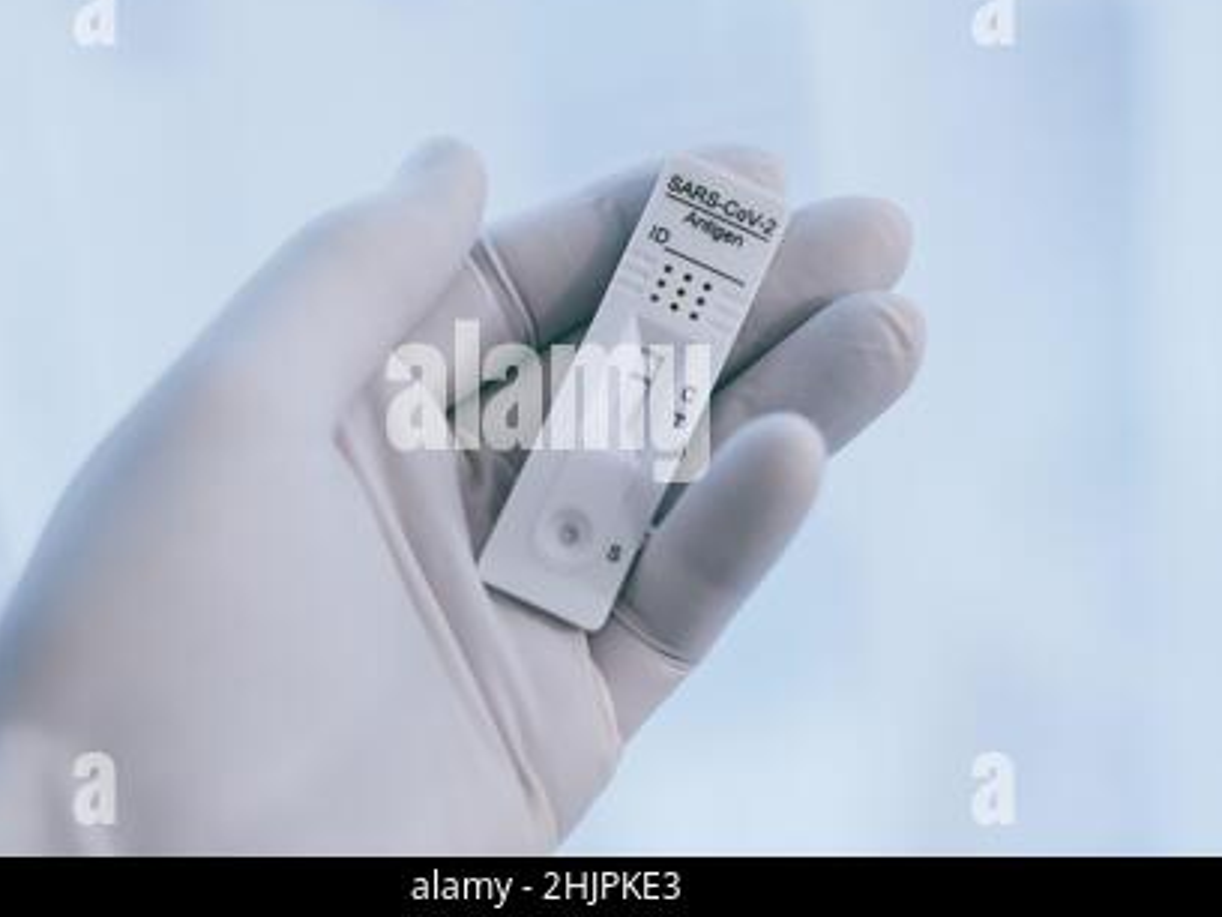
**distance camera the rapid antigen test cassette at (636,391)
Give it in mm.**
325

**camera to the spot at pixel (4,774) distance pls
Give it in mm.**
284

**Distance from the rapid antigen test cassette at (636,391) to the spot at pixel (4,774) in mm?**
103

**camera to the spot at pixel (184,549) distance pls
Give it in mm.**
295

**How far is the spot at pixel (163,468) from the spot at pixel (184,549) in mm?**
12

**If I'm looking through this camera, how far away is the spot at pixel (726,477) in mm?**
303

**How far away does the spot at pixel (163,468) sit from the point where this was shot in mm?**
298

